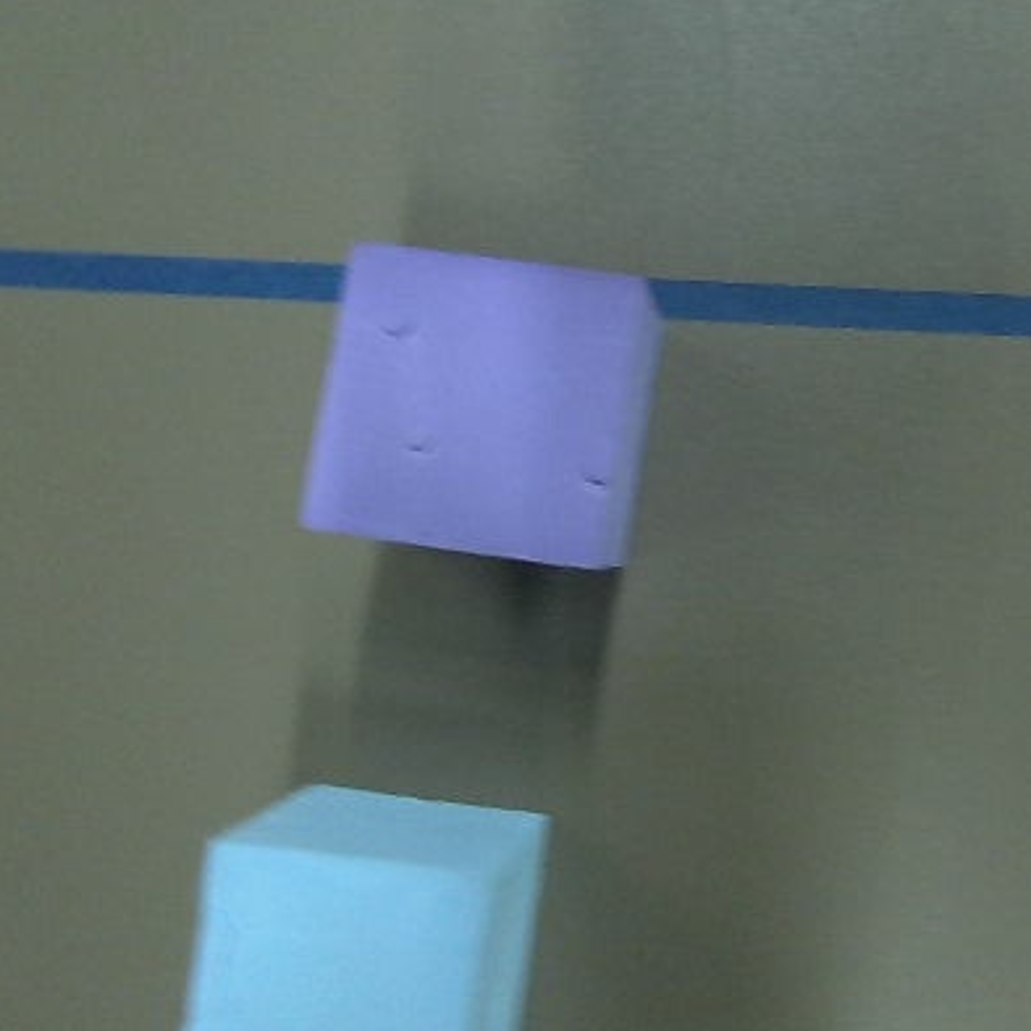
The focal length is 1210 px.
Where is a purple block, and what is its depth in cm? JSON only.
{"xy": [486, 394], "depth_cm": 24.4}
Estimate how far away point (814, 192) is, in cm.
30.3
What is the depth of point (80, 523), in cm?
31.1
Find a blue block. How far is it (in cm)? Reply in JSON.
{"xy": [365, 919], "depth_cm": 23.9}
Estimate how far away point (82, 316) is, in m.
0.314
